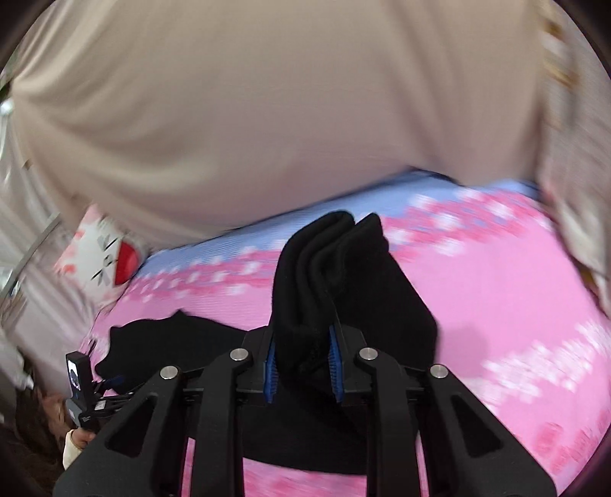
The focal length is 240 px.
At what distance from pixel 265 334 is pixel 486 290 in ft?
0.907

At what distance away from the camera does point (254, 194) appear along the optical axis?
429 millimetres

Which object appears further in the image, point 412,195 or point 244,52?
point 412,195

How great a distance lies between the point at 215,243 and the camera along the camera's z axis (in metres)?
0.629

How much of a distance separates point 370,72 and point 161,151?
37.8 centimetres

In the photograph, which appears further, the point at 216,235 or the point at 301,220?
the point at 216,235

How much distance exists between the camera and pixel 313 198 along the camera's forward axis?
45.9cm

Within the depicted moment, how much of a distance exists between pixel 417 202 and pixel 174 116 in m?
0.448

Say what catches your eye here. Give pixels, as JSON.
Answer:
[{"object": "black pants", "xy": [321, 275]}]

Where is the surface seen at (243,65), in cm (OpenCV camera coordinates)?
(-8.4, -25.2, 24.4)

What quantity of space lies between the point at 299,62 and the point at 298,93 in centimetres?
4.7

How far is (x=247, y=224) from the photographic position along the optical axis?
0.584m

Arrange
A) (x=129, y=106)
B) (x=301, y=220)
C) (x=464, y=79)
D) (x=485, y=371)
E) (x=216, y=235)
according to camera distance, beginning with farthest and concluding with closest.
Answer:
(x=216, y=235) → (x=301, y=220) → (x=129, y=106) → (x=464, y=79) → (x=485, y=371)

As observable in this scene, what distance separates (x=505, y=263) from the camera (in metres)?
0.232

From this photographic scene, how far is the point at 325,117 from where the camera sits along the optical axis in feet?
0.989

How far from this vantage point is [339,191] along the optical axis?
0.441 metres

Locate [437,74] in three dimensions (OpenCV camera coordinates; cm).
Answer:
(18.3, -24.0, 21.9)

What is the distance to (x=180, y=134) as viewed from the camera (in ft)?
1.077
